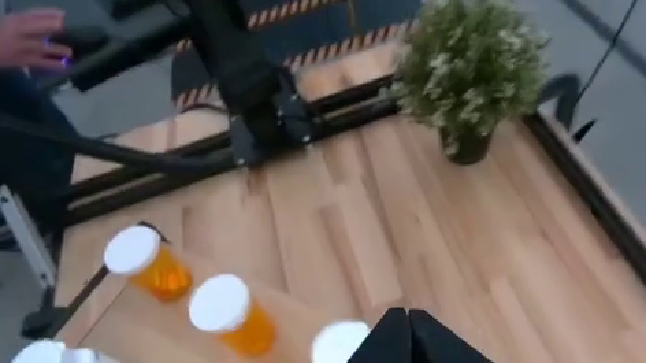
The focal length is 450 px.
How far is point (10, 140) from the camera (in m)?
0.57
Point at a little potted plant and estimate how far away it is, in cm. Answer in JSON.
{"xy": [471, 67], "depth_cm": 47.4}
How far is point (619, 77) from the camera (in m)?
1.84
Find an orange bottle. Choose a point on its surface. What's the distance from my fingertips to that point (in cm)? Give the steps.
Where the fingertips would meet: at (412, 324), depth ≈ 10.9 cm
Orange bottle: at (140, 258), depth ≈ 35.7 cm
Ahead = object depth − fingertip depth = 35.7 − 10.9 = 24.8 cm
Right of the fingertips ≈ -19.5 cm
Down from the fingertips ≈ -1.1 cm
Straight-line distance = √(ahead² + right² + down²) = √(24.8² + (-19.5)² + (-1.1)²) = 31.6 cm
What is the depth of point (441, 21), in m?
0.47
